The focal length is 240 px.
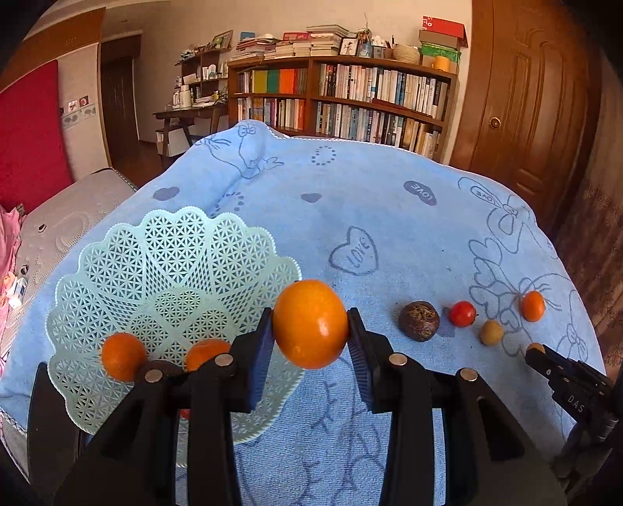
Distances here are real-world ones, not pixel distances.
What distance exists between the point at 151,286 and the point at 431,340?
0.27 meters

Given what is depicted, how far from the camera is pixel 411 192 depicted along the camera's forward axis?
397 mm

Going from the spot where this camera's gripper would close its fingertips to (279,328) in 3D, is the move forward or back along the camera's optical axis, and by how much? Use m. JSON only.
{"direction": "back", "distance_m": 0.026}

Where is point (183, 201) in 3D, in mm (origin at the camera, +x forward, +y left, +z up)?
(258, 153, 66)

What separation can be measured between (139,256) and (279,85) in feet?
5.51

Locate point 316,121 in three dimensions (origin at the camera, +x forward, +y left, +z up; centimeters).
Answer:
(135.4, -4.5, 84.8)

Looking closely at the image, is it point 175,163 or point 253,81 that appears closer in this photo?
point 175,163

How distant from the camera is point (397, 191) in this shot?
39.2 cm

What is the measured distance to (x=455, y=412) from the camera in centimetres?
5.3

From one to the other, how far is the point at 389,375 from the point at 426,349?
0.14 meters

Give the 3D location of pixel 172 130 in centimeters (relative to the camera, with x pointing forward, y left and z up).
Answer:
(226.1, 165.1, 150.5)

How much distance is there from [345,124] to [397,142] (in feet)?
1.09

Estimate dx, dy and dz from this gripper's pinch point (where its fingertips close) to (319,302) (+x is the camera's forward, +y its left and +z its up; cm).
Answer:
(-2.7, -0.5, 1.4)

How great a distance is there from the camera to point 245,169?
356 mm

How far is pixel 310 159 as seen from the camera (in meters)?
0.45

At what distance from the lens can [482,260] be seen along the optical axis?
0.28 meters

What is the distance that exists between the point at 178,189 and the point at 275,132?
33.3cm

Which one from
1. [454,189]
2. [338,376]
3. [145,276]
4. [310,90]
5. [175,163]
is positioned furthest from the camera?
[310,90]

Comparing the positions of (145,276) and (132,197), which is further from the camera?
(132,197)

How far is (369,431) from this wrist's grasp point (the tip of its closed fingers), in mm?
101

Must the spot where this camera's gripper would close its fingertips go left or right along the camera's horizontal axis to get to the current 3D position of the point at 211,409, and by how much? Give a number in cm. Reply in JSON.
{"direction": "left", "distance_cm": 2.8}

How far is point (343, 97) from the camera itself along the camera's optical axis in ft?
3.83

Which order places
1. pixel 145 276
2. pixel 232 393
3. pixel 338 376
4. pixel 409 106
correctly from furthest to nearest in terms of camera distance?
pixel 409 106 → pixel 145 276 → pixel 338 376 → pixel 232 393

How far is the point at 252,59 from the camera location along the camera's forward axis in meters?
1.23

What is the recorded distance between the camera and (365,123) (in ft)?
3.89

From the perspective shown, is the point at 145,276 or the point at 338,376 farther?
the point at 145,276

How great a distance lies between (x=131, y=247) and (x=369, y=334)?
0.23 meters
